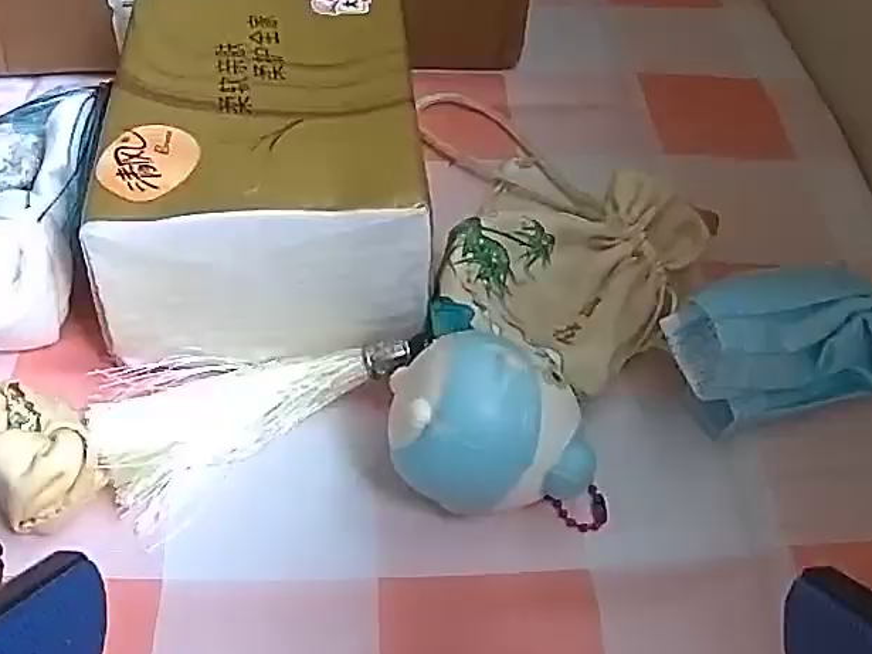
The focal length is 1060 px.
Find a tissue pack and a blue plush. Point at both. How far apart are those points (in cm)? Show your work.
Tissue pack: pixel (260, 176), depth ≈ 28.3 cm
Blue plush: pixel (487, 424), depth ≈ 25.6 cm
Offset across the image ≈ 8.9 cm
Depth offset = 28.3 - 25.6 = 2.7 cm
Straight-line distance = sqrt(offset across the image^2 + depth offset^2) = sqrt(8.9^2 + 2.7^2) = 9.3 cm
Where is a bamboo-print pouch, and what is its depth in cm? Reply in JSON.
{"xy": [572, 261], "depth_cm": 32.3}
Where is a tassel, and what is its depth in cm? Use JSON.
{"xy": [221, 416], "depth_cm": 30.3}
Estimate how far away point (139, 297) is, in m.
0.291
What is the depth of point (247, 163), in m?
0.286
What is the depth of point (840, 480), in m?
0.295
